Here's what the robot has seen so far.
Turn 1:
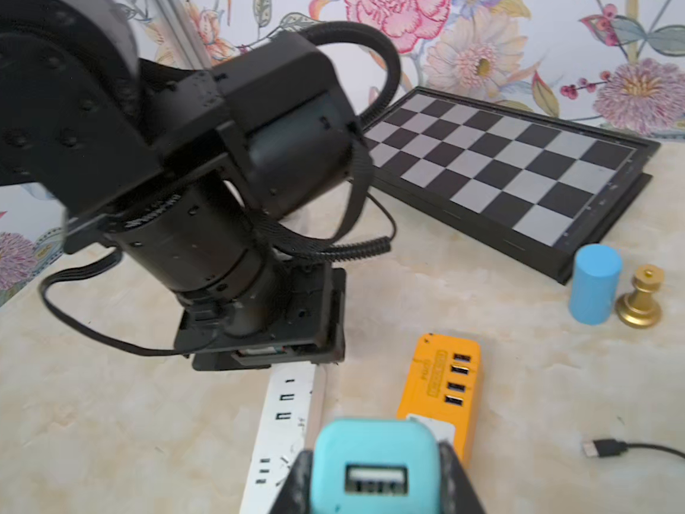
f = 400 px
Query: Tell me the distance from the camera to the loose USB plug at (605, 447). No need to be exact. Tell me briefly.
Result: The loose USB plug at (605, 447) sits about 25 centimeters away.
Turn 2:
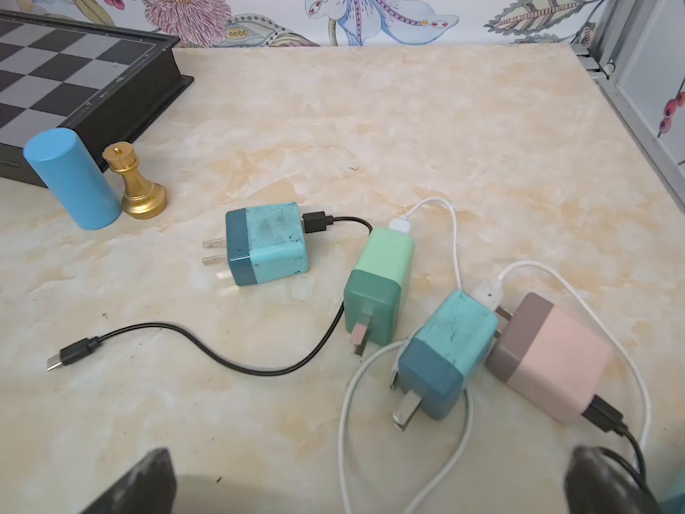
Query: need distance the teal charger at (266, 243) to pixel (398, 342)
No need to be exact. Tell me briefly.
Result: Approximately 9 centimeters.
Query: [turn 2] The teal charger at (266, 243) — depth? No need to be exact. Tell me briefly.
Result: That's 24 centimeters.
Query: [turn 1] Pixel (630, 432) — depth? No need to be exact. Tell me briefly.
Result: Roughly 25 centimeters.
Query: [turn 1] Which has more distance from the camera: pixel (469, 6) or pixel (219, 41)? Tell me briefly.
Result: Pixel (219, 41) is the more distant one.
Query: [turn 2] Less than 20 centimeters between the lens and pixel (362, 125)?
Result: no
